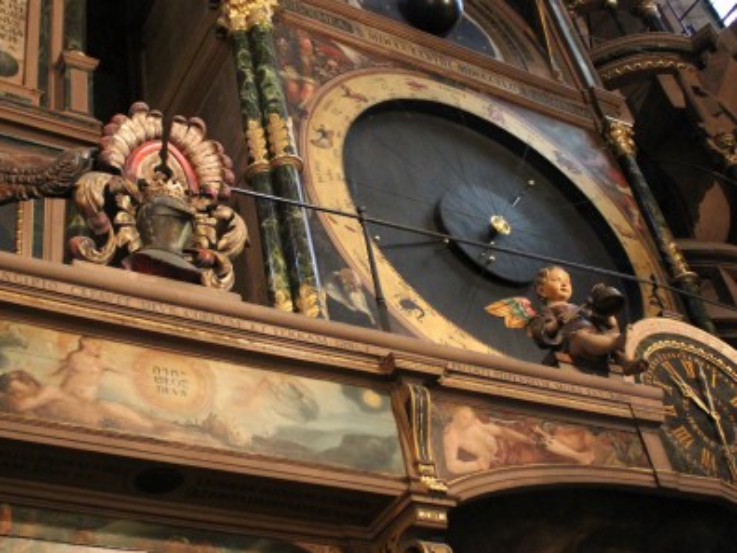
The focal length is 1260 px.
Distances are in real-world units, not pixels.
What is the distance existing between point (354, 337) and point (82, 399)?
3.96 ft

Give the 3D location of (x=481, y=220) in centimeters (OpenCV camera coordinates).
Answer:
(74, -37, 836)

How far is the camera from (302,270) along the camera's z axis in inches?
266

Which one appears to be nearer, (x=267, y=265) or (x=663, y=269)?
(x=267, y=265)

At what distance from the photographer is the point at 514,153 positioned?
9187 mm

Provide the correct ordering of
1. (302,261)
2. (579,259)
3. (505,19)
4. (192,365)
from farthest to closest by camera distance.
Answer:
(505,19) → (579,259) → (302,261) → (192,365)

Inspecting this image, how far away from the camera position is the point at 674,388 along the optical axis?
6.07 meters

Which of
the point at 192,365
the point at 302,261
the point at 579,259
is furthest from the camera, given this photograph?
the point at 579,259

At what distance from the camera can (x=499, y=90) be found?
952 cm

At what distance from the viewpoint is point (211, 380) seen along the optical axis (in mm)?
4573

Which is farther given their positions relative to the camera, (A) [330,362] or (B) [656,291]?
(B) [656,291]

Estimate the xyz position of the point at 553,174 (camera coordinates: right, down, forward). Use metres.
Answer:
(1.36, -0.75, 9.27)

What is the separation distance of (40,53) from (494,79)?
3.59 meters

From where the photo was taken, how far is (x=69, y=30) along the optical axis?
784 cm

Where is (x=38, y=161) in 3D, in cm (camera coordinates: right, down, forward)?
(-135, -47, 509)

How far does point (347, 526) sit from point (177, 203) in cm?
146

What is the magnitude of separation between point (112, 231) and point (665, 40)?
8.80 metres

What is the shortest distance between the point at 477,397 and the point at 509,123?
4.42 m

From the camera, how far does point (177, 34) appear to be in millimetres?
9306

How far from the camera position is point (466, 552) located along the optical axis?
213 inches

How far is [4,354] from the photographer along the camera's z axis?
417 centimetres

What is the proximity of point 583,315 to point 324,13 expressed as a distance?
3.80 m

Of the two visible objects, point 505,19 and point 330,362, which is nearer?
point 330,362
